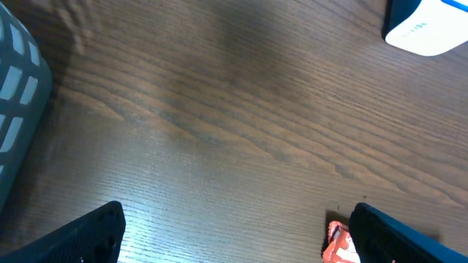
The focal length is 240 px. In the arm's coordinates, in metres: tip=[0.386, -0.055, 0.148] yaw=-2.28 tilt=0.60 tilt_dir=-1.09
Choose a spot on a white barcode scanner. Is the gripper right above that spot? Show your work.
White barcode scanner: pixel (426, 23)
Where the gripper would land: (197, 177)
Gap right in the picture ≈ 0.251 m
Gap up in the picture ≈ 0.176 m
Picture right, in the arm's axes = (cos(yaw), sin(yaw)) = (cos(-2.28), sin(-2.28)) = (-0.651, -0.759)
Picture up, in the arm's axes = (-sin(yaw), cos(yaw)) = (0.759, -0.651)
Move = gap right × picture right + gap up × picture up = 0.251 × (-0.651, -0.759) + 0.176 × (0.759, -0.651) = (-0.030, -0.305) m
Goal = tip + move = (0.386, -0.055) + (-0.030, -0.305) = (0.356, -0.360) m
Distance to move = √((-0.030)² + (-0.305)²) = 0.306 m
Lined up (within 0.02 m)? 0.306 ≥ 0.02, so no
